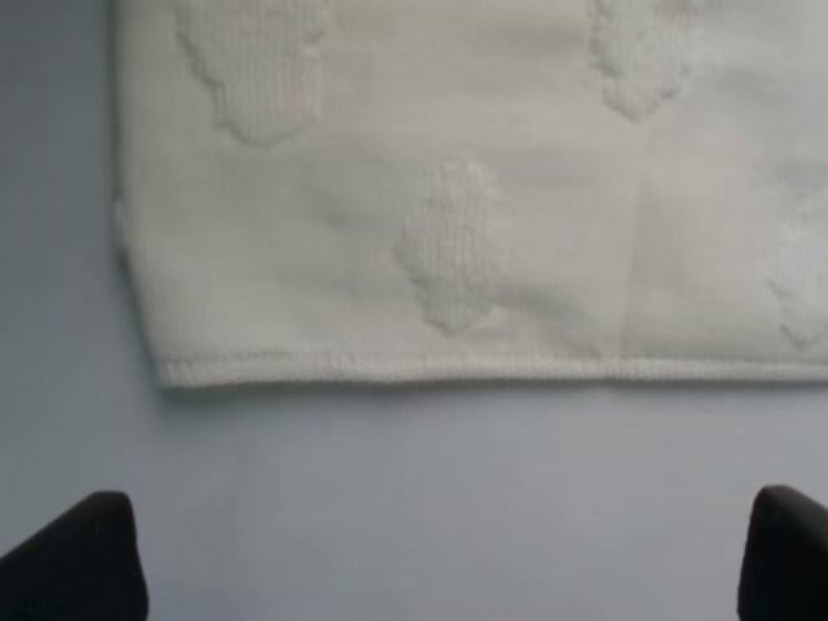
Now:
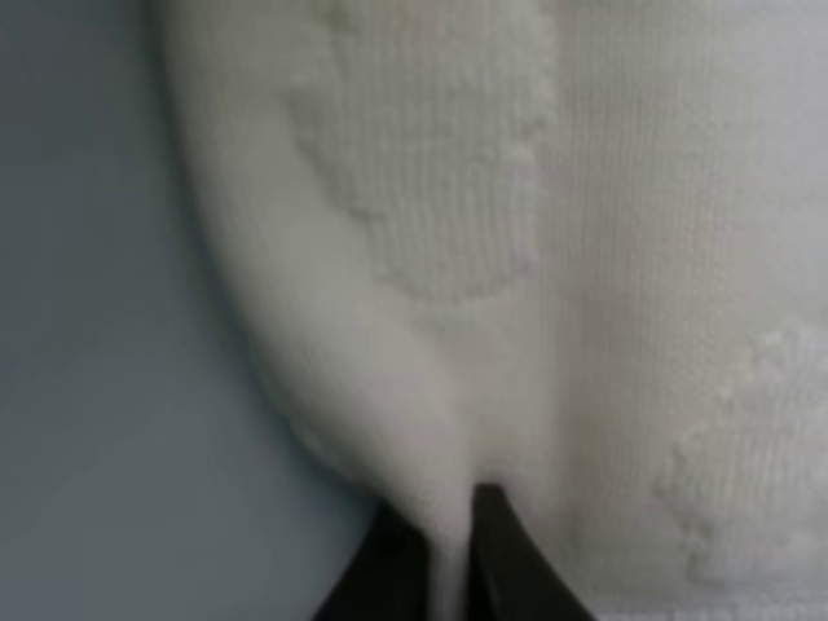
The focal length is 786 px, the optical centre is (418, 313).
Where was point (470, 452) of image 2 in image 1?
[181, 236]
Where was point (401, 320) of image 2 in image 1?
[143, 149]
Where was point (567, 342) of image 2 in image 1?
[244, 174]
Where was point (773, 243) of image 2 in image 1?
[361, 125]
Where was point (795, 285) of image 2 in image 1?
[375, 152]
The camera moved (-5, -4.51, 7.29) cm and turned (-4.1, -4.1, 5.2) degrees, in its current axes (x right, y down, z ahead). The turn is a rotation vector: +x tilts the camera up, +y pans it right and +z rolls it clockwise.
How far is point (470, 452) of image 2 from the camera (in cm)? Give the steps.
Match in image 1: (181, 236)
Lens distortion: small
Without the rotation = (181, 236) rotated by (4.1, 4.1, -5.2) degrees = (231, 200)
Shift in y = 200 - 452 = -252 px
Pixels from centre = 200 - 313 = -113 px
Depth = (focal length · move down - pixels from centre · move ahead) / shift = (786 · (-4.51) - (-113) · 7.29) / (-252) = (-3544.86 - (-823.77)) / (-252) = -2721.09 / (-252) = 10.8 cm
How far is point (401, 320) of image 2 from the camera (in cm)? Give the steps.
Match in image 1: (143, 149)
Lens distortion: small
Without the rotation = (143, 149) rotated by (4.1, 4.1, -5.2) degrees = (185, 117)
Shift in x = 185 - 401 = -216 px
Pixels from centre = 185 - 418 = -233 px
Depth = (focal length · move right - pixels from centre · move ahead) / shift = (786 · (-5) - (-233) · 7.29) / (-216) = (-3930 - (-1698.57)) / (-216) = -2231.43 / (-216) = 10.3 cm
